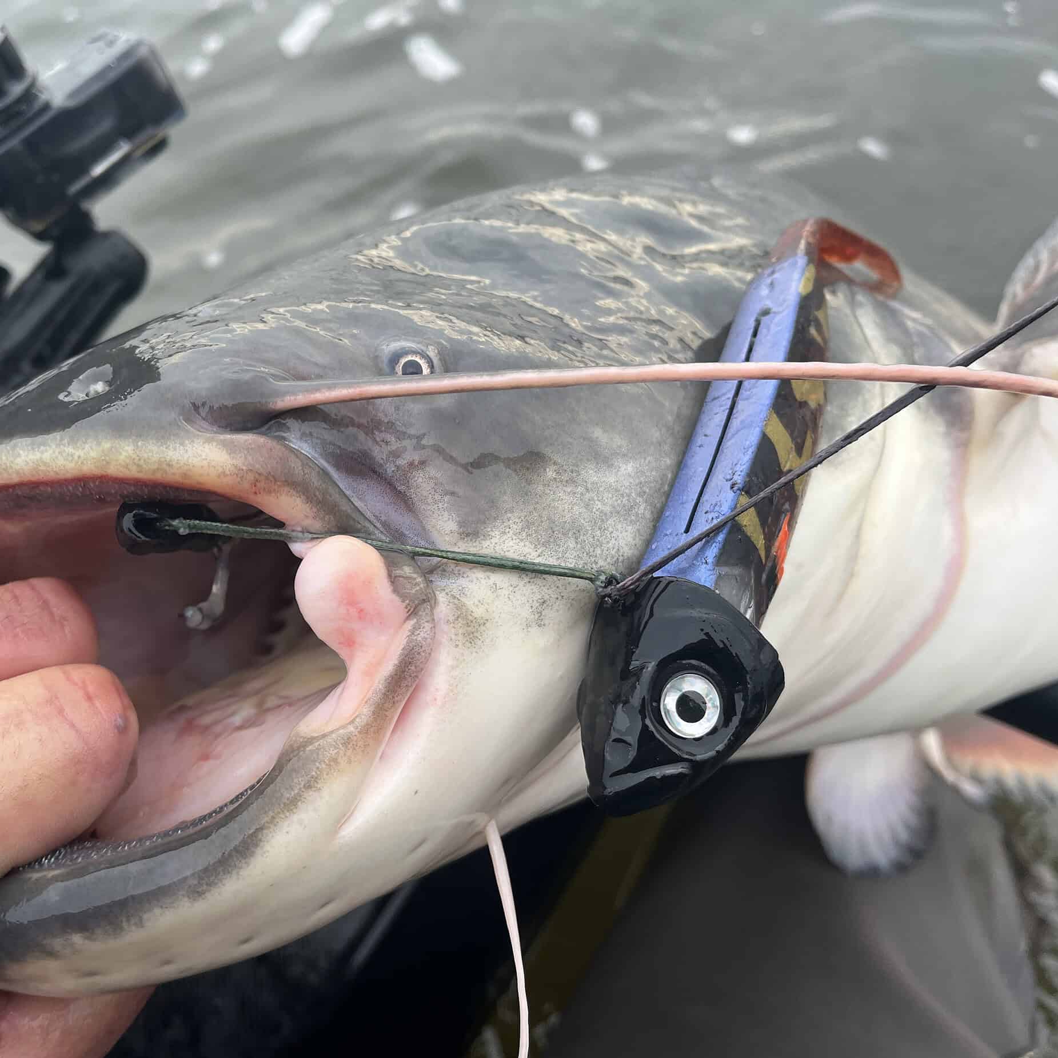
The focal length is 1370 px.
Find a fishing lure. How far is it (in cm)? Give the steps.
Location: (733, 574)
Edges: (628, 811), (826, 218)
Size in the image = √((826 - 628)² + (811 - 218)²) = 625 px
Physical size ≈ 18.0 cm
Depth = focal length × physical size / size in the image = 1370 × 18.0 / 625 = 39.5 cm
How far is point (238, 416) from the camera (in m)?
0.384
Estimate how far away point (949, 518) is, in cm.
54.4
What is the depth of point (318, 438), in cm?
38.8
